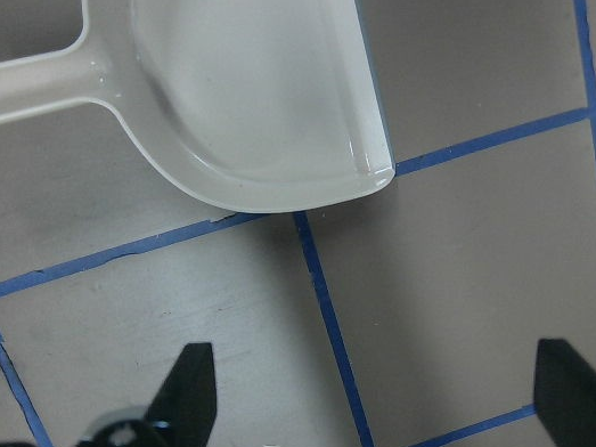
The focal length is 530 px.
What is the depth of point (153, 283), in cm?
39.0
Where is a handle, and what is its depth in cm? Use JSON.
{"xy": [33, 86], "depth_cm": 29.2}
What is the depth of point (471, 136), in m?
0.40
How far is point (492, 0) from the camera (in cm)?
37.6
